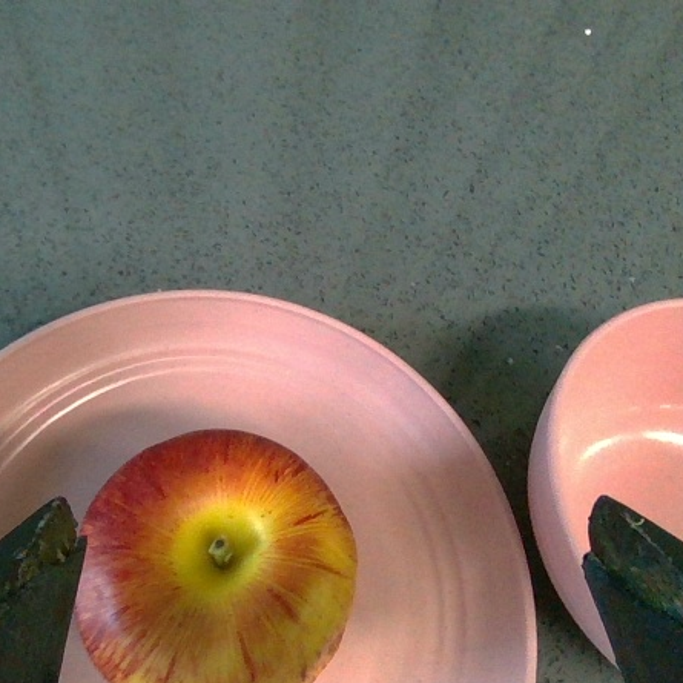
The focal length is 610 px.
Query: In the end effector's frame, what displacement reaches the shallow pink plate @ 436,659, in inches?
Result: 1.7 right, 3.9 down, 1.6 forward
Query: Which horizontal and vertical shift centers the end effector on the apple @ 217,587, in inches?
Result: 0.8 left, 1.6 down
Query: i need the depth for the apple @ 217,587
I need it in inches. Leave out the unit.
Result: 5.5
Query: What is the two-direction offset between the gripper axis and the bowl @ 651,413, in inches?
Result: 5.5 right, 2.4 down
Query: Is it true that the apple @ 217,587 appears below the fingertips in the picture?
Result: yes
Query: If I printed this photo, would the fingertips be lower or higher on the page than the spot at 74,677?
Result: higher
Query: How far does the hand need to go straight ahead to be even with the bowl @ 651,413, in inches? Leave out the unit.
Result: 4.7
